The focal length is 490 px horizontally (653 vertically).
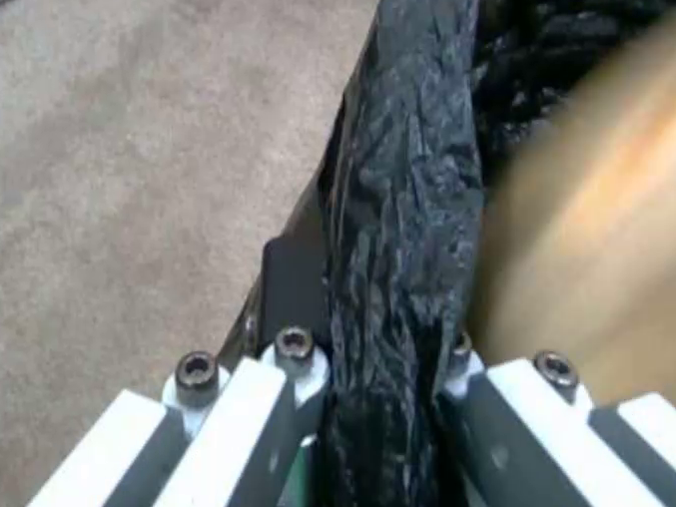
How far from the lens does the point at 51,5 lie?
57.4cm

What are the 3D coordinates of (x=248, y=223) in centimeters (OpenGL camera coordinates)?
(-9.9, 2.5, -52.9)

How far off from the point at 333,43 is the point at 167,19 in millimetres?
261

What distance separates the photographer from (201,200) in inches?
20.42

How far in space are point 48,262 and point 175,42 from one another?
0.31 m

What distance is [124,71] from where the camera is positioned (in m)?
0.57

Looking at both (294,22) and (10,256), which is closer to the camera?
(10,256)

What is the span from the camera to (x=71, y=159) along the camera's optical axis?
476 mm

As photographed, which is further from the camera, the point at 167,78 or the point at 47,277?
the point at 167,78

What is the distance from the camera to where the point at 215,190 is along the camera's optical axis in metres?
0.53

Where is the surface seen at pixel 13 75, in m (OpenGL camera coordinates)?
(-0.356, 0.147, -0.498)

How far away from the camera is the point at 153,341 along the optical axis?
1.370 feet

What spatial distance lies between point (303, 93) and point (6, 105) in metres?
0.36

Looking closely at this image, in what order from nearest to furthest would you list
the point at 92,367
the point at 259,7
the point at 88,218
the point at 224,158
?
the point at 92,367 → the point at 88,218 → the point at 224,158 → the point at 259,7

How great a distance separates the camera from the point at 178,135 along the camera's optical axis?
0.55m

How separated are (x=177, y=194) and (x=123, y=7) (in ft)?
0.86

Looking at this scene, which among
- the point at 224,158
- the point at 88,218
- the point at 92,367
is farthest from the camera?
the point at 224,158

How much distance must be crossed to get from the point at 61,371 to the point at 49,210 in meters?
0.13

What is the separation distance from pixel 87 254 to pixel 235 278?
14.0 cm

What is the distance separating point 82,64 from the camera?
21.55 inches

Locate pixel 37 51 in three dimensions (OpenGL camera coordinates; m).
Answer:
(-0.349, 0.176, -0.529)

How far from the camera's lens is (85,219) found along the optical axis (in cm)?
45.0
